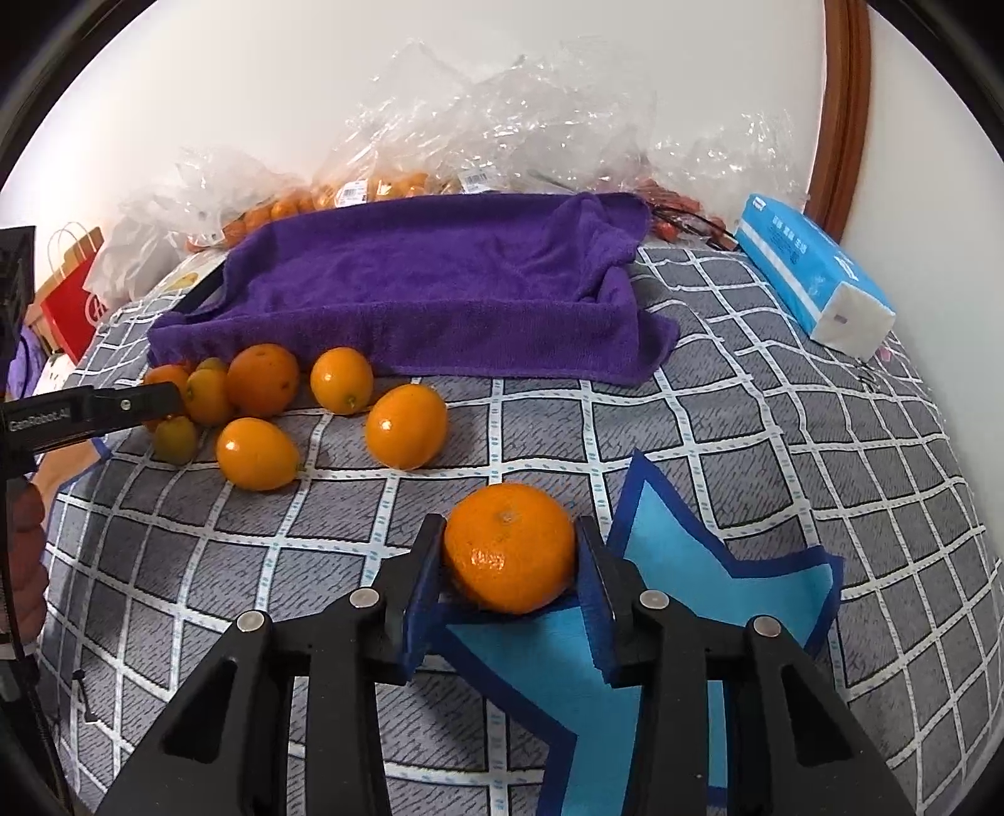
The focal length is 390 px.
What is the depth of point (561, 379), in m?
0.184
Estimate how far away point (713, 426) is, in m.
0.156
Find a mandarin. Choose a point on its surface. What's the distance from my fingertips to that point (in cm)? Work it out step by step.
Where the fingertips would meet: pixel (512, 534), depth ~ 12.9 cm
Mandarin: pixel (510, 548), depth ~ 9.8 cm
Ahead = object depth - fingertip depth = 9.8 - 12.9 = -3.1 cm
Right of the fingertips ~ -0.1 cm
Down from the fingertips ~ -0.5 cm
Straight-line distance = sqrt(ahead**2 + right**2 + down**2) = sqrt((-3.1)**2 + (-0.1)**2 + (-0.5)**2) = 3.1 cm
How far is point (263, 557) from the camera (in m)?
0.120
